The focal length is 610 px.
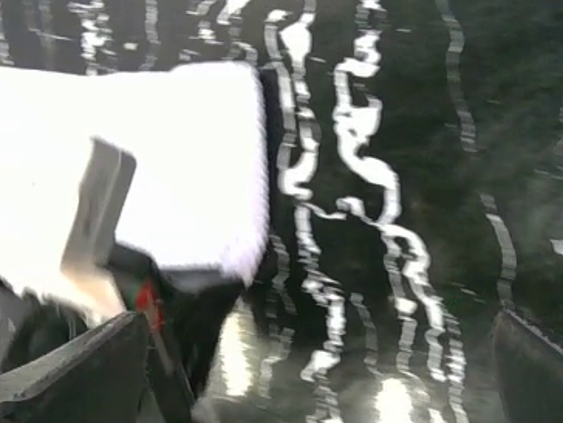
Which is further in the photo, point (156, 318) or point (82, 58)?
point (82, 58)

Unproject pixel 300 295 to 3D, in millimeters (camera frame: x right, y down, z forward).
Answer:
(11, 46, 333)

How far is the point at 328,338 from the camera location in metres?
0.324

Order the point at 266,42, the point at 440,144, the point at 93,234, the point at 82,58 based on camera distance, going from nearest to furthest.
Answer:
the point at 93,234, the point at 440,144, the point at 266,42, the point at 82,58

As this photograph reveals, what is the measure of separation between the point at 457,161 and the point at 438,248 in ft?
0.142

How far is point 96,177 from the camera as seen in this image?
191mm

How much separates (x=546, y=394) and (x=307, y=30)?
0.870ft

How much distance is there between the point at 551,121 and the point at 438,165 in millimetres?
56

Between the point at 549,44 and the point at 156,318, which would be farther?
the point at 549,44

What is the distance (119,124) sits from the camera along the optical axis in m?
0.398

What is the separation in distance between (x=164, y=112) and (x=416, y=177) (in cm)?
16.6

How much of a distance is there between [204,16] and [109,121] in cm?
9.3

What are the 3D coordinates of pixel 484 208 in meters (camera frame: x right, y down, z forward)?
(0.097, -0.001, 0.284)

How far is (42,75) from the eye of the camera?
43.9cm

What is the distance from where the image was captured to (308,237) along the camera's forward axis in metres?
0.332

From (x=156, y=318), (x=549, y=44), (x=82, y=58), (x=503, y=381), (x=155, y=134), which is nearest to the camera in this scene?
(x=503, y=381)

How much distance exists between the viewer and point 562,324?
26.5cm

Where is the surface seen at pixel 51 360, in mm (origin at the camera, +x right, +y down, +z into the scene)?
(-42, 27, 113)

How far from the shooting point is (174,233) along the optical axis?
0.368 metres

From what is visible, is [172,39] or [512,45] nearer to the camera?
[512,45]

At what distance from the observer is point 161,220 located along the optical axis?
0.374 m

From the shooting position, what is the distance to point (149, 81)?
39.2 centimetres

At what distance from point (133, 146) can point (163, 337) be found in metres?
0.186
